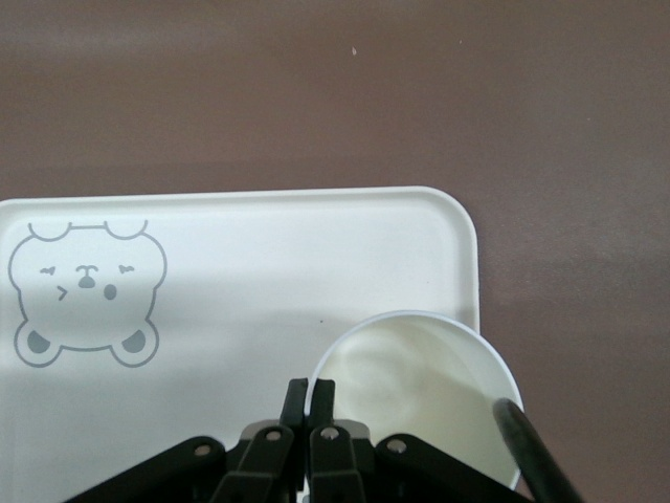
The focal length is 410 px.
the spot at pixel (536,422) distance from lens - 0.231 m
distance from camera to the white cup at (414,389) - 0.204 m
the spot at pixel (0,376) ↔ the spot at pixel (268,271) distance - 0.178 m
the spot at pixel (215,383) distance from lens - 0.239 m
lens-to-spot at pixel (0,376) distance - 0.247 m
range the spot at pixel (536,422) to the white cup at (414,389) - 0.085 m
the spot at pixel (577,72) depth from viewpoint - 0.240 m
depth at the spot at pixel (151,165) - 0.254 m
